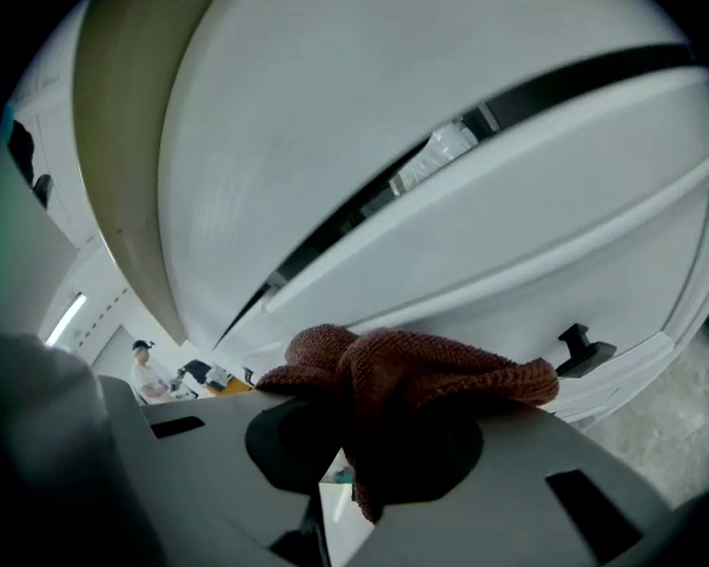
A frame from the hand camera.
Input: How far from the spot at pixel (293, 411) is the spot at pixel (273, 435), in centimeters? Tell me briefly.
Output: Roughly 1.7 centimetres in a straight line.
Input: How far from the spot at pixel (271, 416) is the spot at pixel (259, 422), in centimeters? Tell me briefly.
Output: Roughly 0.5 centimetres in a straight line.
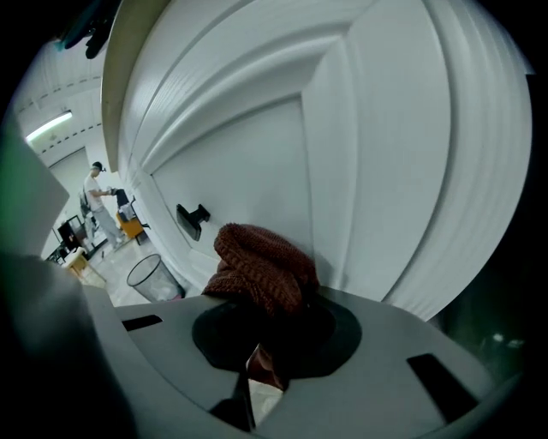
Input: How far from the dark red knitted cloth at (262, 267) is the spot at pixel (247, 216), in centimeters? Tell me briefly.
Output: Roughly 3.5 centimetres in a straight line.
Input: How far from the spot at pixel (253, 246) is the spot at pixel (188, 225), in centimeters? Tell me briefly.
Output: Roughly 5.0 centimetres in a straight line.
